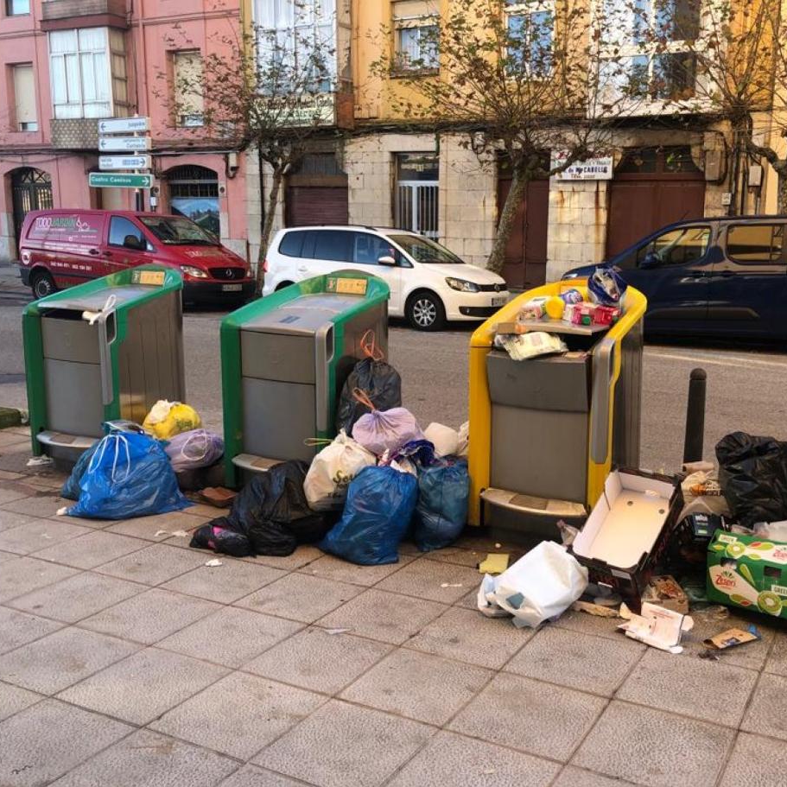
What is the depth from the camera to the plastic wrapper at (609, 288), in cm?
463.7
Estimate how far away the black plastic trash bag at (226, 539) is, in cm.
457.4
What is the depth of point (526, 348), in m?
4.367
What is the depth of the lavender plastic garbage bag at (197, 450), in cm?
547.7
